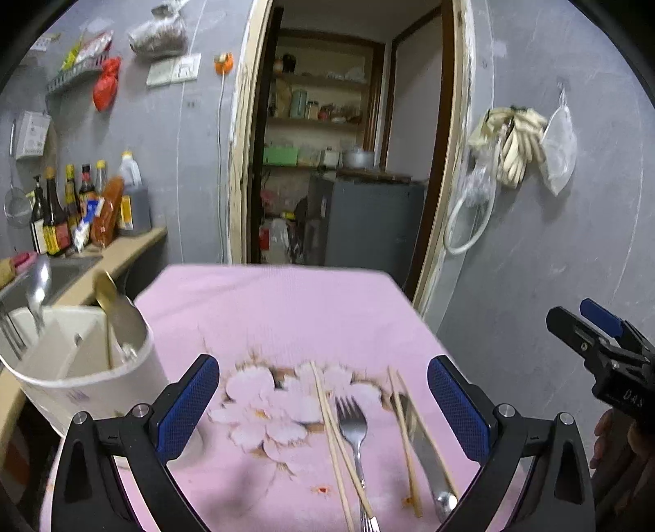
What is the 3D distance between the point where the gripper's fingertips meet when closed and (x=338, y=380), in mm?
159

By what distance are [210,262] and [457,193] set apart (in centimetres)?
87.3

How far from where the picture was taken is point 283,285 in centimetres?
42.9

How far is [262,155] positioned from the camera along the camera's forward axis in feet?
4.997

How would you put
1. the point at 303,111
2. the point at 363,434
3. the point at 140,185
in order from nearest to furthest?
the point at 363,434 < the point at 140,185 < the point at 303,111

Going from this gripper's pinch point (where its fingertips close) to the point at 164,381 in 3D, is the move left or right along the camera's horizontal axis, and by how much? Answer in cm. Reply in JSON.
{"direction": "left", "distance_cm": 10.1}

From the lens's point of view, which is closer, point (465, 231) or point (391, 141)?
point (465, 231)

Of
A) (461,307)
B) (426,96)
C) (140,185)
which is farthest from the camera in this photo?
(426,96)

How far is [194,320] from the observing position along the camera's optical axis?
1.025 feet

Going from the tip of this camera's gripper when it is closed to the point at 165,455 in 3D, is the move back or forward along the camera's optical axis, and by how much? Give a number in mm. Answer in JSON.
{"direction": "back", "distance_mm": 77}

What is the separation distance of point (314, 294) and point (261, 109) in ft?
4.658

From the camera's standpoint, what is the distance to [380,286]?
0.484 meters

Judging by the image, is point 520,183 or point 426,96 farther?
point 426,96

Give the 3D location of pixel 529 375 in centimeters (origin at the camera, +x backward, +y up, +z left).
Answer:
(-52.4, -26.5, -60.9)

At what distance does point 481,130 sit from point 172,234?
1.043m

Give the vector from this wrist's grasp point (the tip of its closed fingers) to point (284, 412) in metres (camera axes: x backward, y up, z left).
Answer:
(-0.092, -0.089, 0.038)

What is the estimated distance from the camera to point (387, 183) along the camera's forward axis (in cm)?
111.6

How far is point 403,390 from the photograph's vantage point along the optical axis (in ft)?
0.859

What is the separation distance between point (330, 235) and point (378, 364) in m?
0.912

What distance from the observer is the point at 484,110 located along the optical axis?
0.601 metres

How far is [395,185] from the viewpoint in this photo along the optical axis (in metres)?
1.103

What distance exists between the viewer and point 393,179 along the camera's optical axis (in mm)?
1143

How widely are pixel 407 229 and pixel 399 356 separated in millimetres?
1043

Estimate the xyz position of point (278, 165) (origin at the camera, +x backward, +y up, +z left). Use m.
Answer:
(-1.678, 0.881, 0.330)

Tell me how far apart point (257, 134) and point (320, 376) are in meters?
1.537

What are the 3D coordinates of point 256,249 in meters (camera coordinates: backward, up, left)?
(-1.544, 0.225, 0.421)

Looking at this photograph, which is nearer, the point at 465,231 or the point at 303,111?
the point at 465,231
